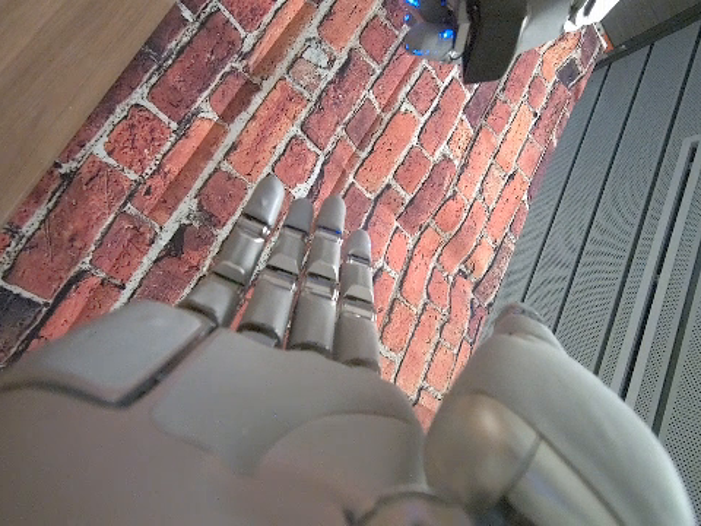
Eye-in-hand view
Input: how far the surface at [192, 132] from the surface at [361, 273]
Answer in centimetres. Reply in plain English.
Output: Taking depth into account, the surface at [192, 132] and the surface at [361, 273] are 50.2 centimetres apart.
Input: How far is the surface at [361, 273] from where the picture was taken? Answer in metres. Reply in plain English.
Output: Along the camera's viewing axis, the surface at [361, 273] is 0.130 metres out.
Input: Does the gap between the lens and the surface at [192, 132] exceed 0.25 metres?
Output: yes
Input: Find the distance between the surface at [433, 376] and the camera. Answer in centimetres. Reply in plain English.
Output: From the viewpoint of this photo, the surface at [433, 376] is 69.3 centimetres away.
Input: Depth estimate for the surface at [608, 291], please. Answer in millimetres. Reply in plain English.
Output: The distance between the lens and the surface at [608, 291] is 1245 millimetres.
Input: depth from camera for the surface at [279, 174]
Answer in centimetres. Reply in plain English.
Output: The surface at [279, 174] sits 58.2 centimetres from the camera.
